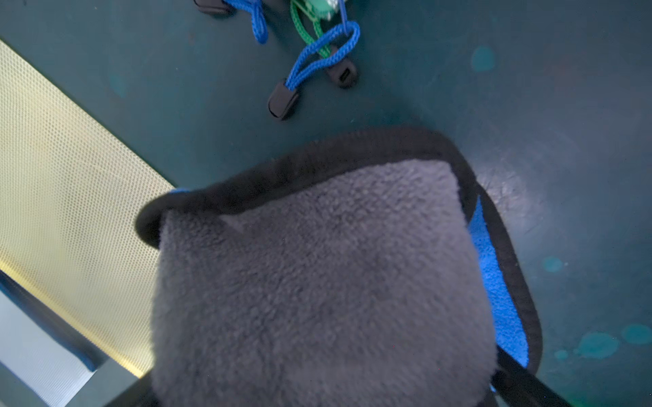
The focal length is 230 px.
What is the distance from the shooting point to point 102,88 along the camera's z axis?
0.502 ft

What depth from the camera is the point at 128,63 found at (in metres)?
0.143

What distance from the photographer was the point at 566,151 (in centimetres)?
10.2

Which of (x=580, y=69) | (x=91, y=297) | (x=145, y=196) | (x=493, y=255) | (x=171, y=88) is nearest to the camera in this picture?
(x=580, y=69)

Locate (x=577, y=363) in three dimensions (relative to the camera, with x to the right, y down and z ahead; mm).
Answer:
(145, 87, 131)

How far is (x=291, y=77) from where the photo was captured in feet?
0.375

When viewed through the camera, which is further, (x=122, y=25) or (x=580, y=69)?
(x=122, y=25)

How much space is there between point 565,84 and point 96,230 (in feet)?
1.054

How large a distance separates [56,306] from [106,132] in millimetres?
225

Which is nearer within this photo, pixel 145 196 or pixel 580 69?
pixel 580 69

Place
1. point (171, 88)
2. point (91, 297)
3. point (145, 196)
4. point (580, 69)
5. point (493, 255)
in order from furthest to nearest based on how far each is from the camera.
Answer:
point (91, 297) → point (145, 196) → point (171, 88) → point (493, 255) → point (580, 69)

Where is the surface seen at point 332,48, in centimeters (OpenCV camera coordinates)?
(0.3, -6.8, 10.8)

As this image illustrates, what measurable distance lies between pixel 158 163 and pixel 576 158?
0.781ft

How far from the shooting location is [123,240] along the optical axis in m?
0.193

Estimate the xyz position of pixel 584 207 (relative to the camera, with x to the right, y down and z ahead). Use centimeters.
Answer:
(12.2, 0.2, 10.7)

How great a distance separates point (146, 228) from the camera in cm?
7.0

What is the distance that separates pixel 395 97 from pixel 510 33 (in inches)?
1.92

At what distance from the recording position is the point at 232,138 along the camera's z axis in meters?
0.141

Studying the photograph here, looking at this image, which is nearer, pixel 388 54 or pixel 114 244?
pixel 388 54

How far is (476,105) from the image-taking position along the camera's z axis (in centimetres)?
10.4

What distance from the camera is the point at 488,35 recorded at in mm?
95

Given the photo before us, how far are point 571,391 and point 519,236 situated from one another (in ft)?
0.341

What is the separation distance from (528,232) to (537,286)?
31 mm
